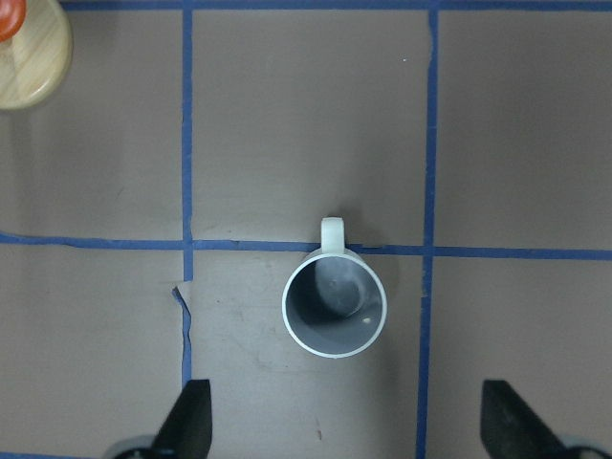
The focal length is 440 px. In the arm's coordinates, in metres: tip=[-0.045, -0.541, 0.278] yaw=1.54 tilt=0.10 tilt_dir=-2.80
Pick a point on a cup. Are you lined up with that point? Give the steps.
Cup: at (335, 298)
Spot straight below the gripper: (333, 281)
Error right in the image ≈ 0.002 m
Error up in the image ≈ -0.017 m
Image right, in the arm's axes = (cos(yaw), sin(yaw)) = (cos(1.54), sin(1.54)) = (0.031, 1.000)
Image up, in the arm's axes = (-sin(yaw), cos(yaw)) = (-1.000, 0.031)
Move = error right × image right + error up × image up = 0.002 × (0.031, 1.000) + (-0.017) × (-1.000, 0.031) = (0.017, 0.001) m
Goal = tip + move = (-0.045, -0.541) + (0.017, 0.001) = (-0.028, -0.540) m
Distance to move = √(0.017² + 0.001²) = 0.017 m
Lined up (within 0.02 m)? 0.017 < 0.02, so yes
